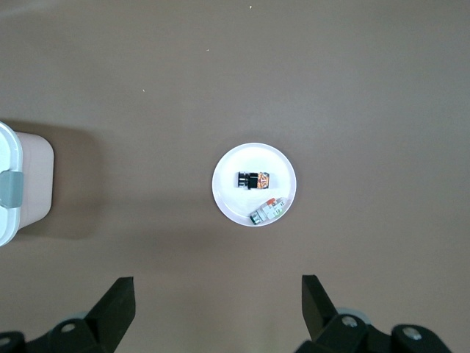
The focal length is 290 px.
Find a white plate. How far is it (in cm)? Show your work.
Pixel: (236, 201)
Edge pixels: (224, 214), (283, 155)
Size in the image = sqrt((283 - 224)^2 + (214 - 155)^2) = 83 px
True size: about 18.4 cm
Depth = focal length * true size / size in the image = 290 * 18.4 / 83 = 64.3 cm
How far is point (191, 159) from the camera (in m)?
0.64
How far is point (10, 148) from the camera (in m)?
0.50
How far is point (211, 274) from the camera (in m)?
0.67
